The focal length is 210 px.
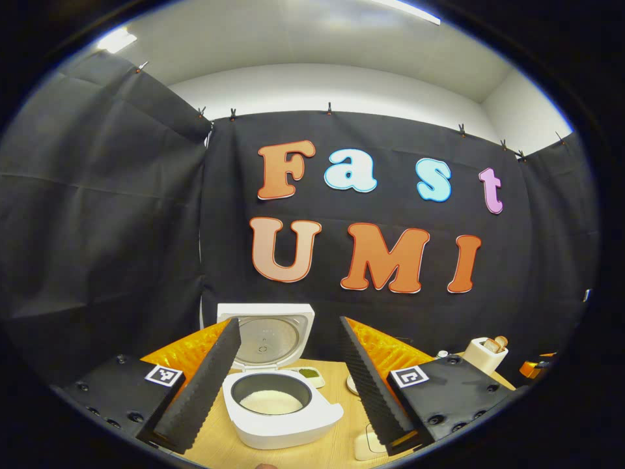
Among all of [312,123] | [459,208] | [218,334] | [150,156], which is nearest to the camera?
[218,334]

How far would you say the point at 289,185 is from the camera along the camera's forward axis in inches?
36.15

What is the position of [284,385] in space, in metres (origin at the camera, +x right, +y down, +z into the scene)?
(-0.067, 0.505, 0.455)

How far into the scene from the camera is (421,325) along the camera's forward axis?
0.797 m

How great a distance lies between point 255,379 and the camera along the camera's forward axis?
17.23 inches

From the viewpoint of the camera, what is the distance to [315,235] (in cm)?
88.6

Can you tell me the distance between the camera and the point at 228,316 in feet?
1.285

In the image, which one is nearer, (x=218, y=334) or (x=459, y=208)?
(x=218, y=334)

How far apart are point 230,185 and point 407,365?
1.051m

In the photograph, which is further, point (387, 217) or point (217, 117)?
point (217, 117)

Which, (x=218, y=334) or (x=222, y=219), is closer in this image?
(x=218, y=334)

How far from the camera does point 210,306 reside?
3.003ft

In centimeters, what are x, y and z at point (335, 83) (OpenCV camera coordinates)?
(17.8, -105.6, 95.6)

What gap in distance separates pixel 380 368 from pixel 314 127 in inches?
42.99

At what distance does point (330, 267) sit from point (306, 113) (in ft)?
2.936

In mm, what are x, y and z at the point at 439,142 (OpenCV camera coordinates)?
(681, -542, 845)

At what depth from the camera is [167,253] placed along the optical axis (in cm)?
71.3

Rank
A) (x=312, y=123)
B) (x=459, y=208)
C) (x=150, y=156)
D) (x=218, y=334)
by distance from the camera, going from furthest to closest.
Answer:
(x=312, y=123) > (x=459, y=208) > (x=150, y=156) > (x=218, y=334)

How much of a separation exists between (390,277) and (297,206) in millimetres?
542

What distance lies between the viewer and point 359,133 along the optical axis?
0.899 m

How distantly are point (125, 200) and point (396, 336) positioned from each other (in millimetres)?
1277

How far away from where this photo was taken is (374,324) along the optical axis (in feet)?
2.719

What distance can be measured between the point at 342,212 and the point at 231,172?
0.599 m
